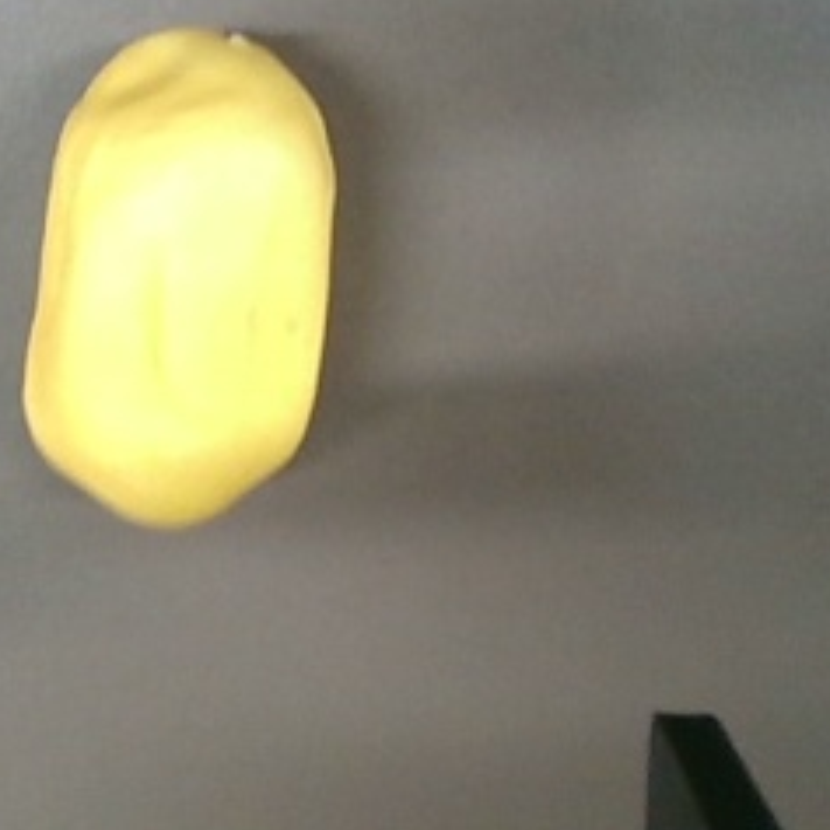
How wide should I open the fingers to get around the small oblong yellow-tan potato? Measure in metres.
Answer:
0.052 meters
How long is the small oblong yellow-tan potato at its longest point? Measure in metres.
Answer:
0.090 meters
